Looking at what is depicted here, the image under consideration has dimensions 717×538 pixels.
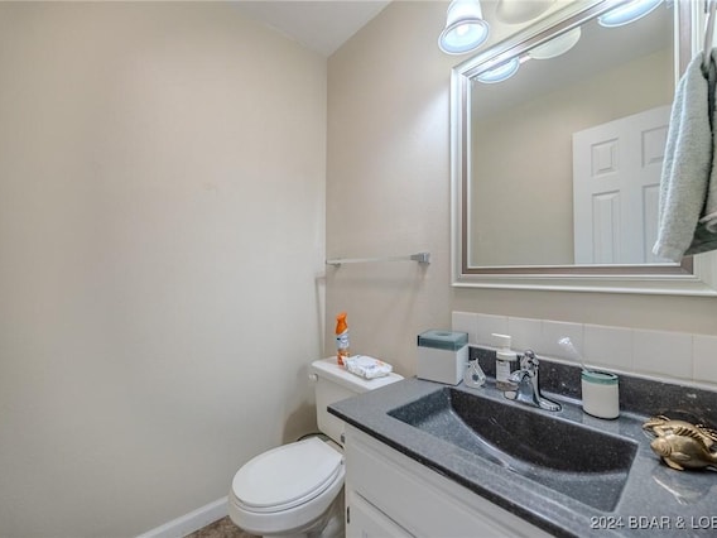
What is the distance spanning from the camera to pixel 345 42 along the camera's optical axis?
5.64 ft

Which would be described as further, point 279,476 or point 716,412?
point 279,476

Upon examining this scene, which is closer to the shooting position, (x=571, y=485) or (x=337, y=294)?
(x=571, y=485)

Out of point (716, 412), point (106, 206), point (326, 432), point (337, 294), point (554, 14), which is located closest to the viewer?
point (716, 412)

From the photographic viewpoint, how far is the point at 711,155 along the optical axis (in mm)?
495

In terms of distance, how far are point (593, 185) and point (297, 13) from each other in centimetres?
154

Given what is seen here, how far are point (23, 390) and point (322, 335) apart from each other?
116 centimetres

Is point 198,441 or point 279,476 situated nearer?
point 279,476

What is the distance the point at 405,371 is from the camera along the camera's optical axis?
1362 millimetres

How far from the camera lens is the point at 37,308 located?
1.11 meters

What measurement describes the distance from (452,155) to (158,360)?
1.43 m

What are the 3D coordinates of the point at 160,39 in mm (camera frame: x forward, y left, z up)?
(1344, 823, 959)

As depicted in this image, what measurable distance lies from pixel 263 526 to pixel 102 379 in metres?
0.80

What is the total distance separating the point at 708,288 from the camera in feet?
2.31

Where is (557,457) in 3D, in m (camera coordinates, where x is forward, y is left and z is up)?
(0.77, -0.50, -0.47)

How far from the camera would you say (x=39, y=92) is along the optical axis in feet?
3.67

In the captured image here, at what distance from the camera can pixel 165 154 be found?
4.39ft

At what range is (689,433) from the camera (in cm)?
61

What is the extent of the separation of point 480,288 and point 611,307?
38cm

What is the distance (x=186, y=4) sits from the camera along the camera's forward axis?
1401 millimetres

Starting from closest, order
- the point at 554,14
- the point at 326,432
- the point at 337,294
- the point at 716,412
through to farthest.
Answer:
the point at 716,412
the point at 554,14
the point at 326,432
the point at 337,294

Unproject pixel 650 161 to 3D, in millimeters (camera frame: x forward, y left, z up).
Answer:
(801, -766, 282)

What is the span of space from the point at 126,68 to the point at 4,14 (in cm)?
32
